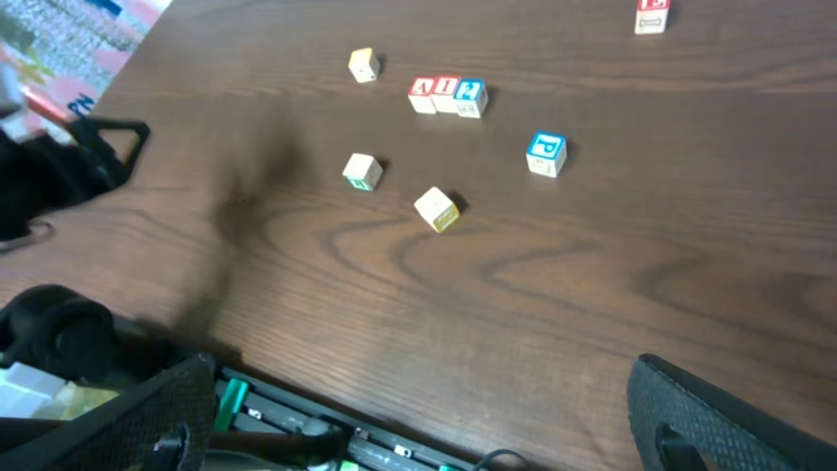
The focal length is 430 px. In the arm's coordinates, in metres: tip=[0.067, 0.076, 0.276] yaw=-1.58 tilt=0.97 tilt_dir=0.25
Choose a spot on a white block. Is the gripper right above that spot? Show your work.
White block: at (361, 172)
Spot straight below the gripper: (545, 442)
Offset right in the picture ≈ -0.164 m
Offset up in the picture ≈ 0.281 m
Picture right, in the arm's axes = (cos(yaw), sin(yaw)) = (cos(-1.58), sin(-1.58)) = (-0.009, -1.000)
Picture up, in the arm's axes = (-sin(yaw), cos(yaw)) = (1.000, -0.009)
Move = offset right × picture right + offset up × picture up = -0.164 × (-0.009, -1.000) + 0.281 × (1.000, -0.009) = (0.282, 0.161) m
Goal = tip + move = (0.067, 0.076) + (0.282, 0.161) = (0.349, 0.237) m
Length of the move = √(0.282² + 0.161²) = 0.325 m
Lined up (within 0.02 m)? 0.325 ≥ 0.02, so no
